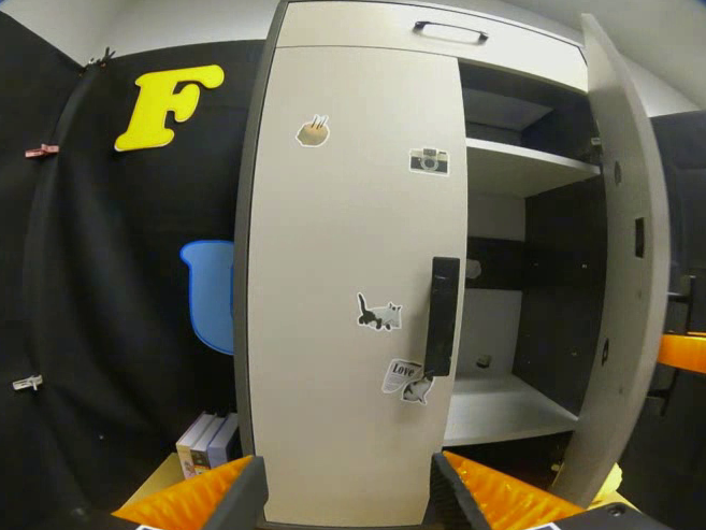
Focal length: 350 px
How far back from the surface at (x=313, y=105) is the shelves near (x=505, y=407) along the optical axis? Report lengths in m. Tell me briefly.
Around 0.115 m deeper.

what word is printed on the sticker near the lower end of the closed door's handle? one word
Love

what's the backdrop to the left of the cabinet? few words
black fabric-like curtain

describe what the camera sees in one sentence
A pale cabinet with stickers on its closed left door and its right door open onto mostly empty shelves, with orange gripper fingers at the bottom and big yellow and blue letter shapes on the left.

